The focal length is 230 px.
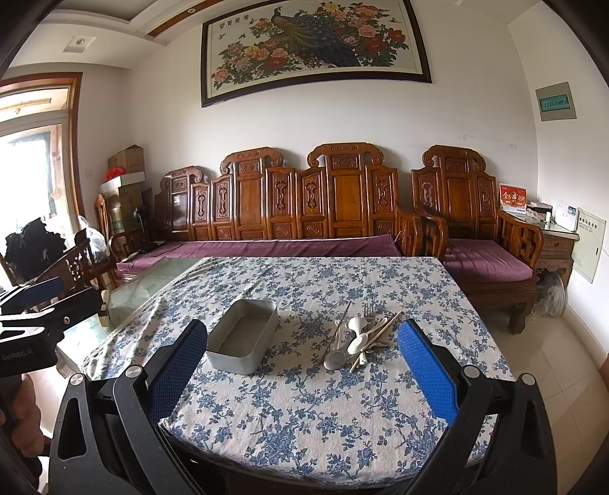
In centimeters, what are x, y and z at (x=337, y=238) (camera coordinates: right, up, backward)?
(22.7, 12.3, -154.6)

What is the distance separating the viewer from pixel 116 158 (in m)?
1.618

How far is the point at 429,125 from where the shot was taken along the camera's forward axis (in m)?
1.290

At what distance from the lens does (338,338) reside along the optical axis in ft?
1.700

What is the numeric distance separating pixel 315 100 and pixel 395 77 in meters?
0.618

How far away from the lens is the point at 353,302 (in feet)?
2.143

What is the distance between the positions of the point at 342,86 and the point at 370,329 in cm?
160.5

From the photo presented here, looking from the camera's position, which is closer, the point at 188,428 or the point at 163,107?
the point at 188,428

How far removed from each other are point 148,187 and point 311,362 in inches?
94.24

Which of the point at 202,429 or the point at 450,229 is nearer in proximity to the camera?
the point at 202,429

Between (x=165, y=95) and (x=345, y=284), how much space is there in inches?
93.32

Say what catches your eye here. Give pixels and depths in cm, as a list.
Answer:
- floral-clothed table (305,438): 29.0 cm

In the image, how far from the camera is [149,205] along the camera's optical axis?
201.3 centimetres

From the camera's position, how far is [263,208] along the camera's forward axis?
167.5cm

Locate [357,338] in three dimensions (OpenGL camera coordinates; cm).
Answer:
(11.8, -17.7, -48.3)

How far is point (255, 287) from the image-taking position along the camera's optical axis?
0.787m

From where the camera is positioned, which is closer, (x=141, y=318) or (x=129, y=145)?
(x=141, y=318)

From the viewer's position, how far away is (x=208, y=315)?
25.12 inches
